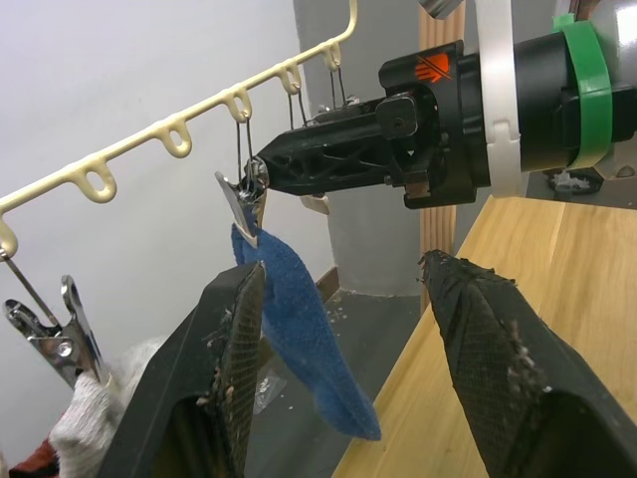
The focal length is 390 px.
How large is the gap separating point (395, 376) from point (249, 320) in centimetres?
28.0

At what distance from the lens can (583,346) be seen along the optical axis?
32.8 cm

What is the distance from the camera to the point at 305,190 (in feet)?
0.55

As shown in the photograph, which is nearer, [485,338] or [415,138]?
[485,338]

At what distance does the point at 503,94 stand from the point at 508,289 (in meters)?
0.08

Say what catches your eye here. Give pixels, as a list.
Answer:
- hanging blue sock [298,318]

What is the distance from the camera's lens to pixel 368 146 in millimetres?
145

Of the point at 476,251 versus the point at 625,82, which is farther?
the point at 476,251

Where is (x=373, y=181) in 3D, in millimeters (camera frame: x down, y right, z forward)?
(-22, 23, 156)

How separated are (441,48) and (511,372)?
11.6 centimetres

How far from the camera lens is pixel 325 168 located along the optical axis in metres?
0.16

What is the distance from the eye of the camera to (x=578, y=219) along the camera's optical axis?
462 mm

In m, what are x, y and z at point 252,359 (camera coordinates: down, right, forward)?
(0.025, -0.013, 0.081)

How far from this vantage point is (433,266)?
9.9 cm

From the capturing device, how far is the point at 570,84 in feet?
0.40

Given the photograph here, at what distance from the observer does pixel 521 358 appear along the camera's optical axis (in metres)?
0.06

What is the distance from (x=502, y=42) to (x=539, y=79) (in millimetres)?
17

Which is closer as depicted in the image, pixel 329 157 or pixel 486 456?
pixel 486 456
